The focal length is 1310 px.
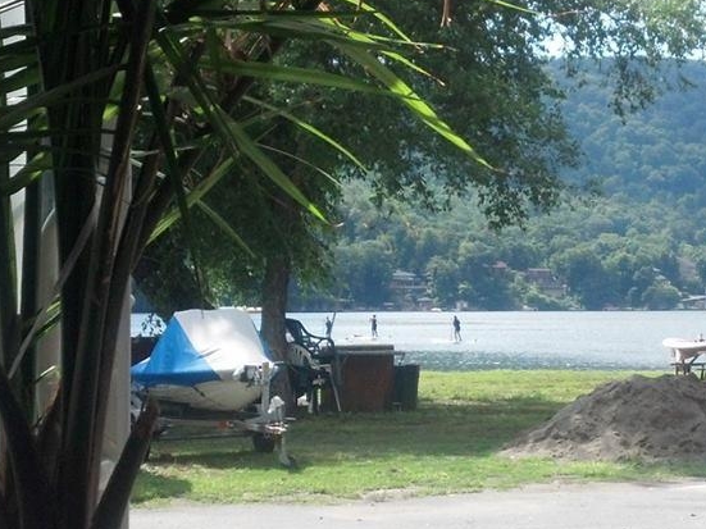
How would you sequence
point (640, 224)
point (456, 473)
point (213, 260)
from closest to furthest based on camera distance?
point (456, 473)
point (213, 260)
point (640, 224)

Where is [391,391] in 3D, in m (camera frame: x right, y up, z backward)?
(0.32, -1.04, -10.81)

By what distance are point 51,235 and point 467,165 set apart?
28.7ft

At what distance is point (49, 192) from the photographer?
131cm

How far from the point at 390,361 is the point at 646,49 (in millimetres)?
3465

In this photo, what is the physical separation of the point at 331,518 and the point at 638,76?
6.60 m

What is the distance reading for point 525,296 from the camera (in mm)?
18533

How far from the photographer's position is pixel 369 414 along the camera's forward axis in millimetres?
10518

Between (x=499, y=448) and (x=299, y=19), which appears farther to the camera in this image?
(x=499, y=448)

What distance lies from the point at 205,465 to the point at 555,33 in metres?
5.07

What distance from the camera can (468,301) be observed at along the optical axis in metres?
18.1

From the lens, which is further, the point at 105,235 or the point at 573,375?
the point at 573,375

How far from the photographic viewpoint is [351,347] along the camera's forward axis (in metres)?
10.7

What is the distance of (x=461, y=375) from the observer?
607 inches

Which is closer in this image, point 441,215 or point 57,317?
point 57,317

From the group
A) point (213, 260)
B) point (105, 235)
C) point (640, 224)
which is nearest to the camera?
point (105, 235)

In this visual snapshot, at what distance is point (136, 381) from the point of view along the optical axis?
764cm

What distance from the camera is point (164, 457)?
7.94 meters

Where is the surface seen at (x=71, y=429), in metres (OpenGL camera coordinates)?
(-0.16, -0.10, -0.77)

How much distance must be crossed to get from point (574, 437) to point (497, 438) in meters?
0.84

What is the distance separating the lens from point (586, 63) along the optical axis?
39.4 ft

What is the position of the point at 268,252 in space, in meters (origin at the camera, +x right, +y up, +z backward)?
(-0.58, 0.08, -9.10)

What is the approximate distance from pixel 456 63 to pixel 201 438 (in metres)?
3.35
